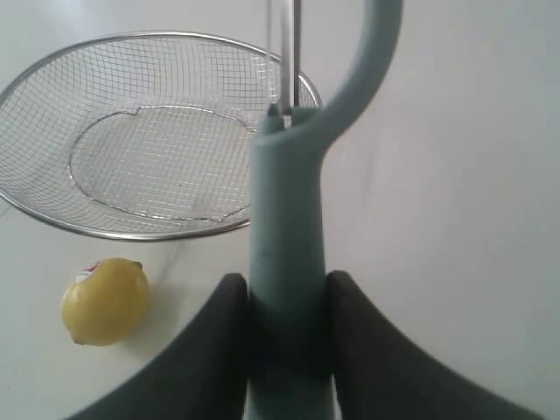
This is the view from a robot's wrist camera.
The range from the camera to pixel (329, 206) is 38.0 centimetres.
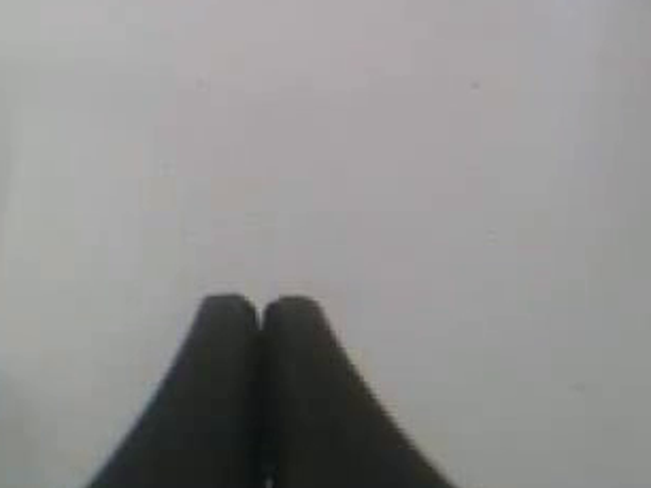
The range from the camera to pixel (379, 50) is 44.8 centimetres.
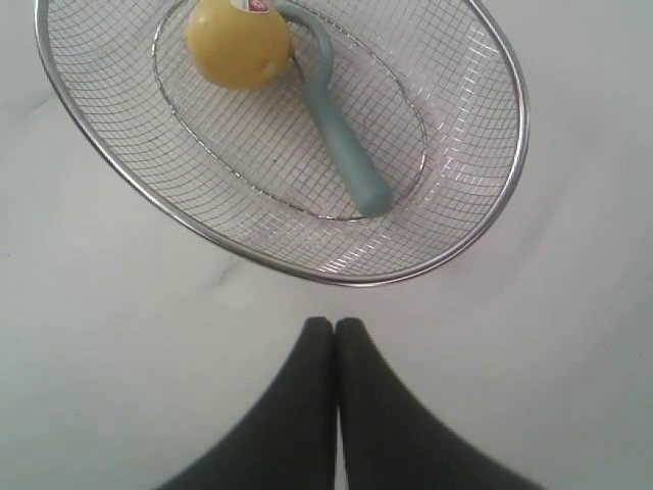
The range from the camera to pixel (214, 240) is 27.4 centimetres.
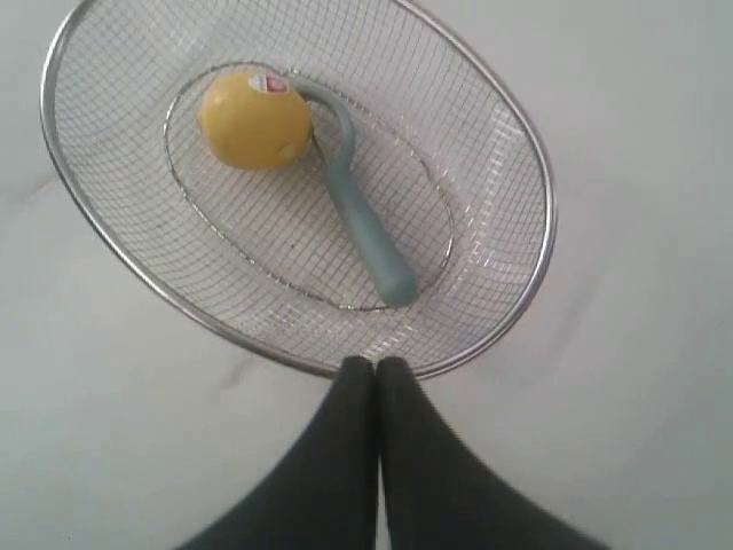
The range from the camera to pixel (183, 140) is 38.7 centimetres.
